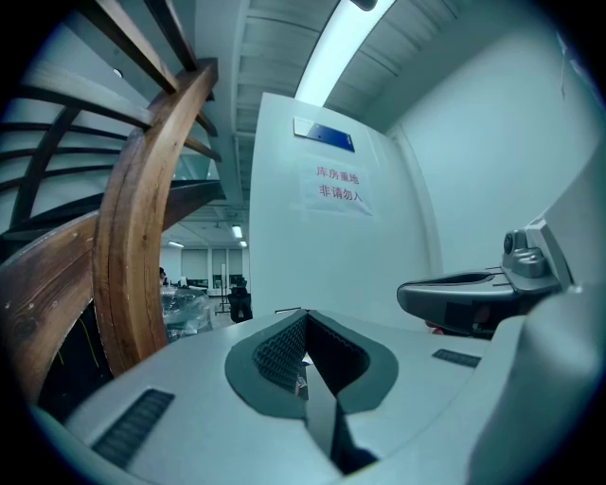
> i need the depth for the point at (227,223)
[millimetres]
2825
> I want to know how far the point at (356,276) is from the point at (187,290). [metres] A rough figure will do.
1.17
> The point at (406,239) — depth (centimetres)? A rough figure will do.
58
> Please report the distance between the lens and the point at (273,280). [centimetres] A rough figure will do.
35
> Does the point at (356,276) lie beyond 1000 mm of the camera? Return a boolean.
false
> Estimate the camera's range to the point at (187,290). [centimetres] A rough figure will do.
88
